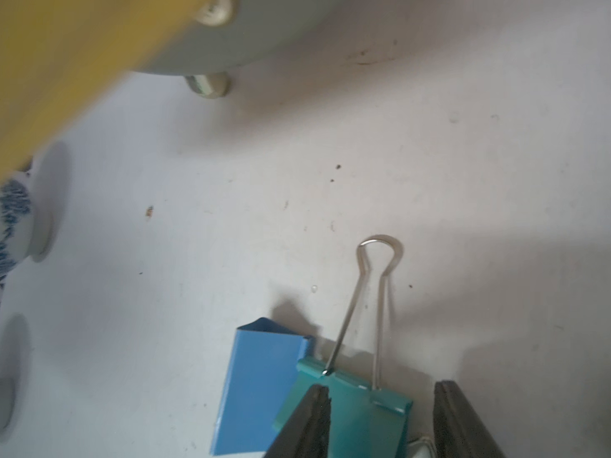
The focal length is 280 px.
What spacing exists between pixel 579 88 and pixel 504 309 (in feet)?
0.240

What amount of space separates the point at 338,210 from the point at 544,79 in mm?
90

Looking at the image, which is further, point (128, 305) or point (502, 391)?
point (128, 305)

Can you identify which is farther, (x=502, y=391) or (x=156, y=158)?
(x=156, y=158)

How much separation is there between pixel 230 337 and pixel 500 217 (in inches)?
5.51

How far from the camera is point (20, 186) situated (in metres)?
0.317

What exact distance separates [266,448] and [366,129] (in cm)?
13.4

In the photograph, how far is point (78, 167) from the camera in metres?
0.314

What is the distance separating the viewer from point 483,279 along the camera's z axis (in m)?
0.089

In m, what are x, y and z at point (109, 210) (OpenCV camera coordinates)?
(-0.157, -0.014, 0.262)

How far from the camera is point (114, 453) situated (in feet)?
0.676

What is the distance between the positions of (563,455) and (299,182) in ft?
0.447

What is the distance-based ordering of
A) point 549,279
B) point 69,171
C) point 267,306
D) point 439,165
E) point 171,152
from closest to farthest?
point 549,279
point 439,165
point 267,306
point 171,152
point 69,171

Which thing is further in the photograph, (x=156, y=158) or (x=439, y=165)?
(x=156, y=158)

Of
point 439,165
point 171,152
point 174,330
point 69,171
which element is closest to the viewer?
point 439,165

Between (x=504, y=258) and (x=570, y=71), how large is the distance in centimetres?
6.4

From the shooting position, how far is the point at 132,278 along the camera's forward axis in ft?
0.736

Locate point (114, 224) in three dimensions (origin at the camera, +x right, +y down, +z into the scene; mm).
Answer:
(-149, -3, 253)

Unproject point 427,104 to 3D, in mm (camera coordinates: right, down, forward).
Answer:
(51, -48, 110)

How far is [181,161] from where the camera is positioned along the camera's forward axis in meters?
0.211

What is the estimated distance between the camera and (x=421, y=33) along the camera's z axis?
0.116 m

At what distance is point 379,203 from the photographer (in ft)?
0.383

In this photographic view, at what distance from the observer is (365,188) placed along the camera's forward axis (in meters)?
0.122
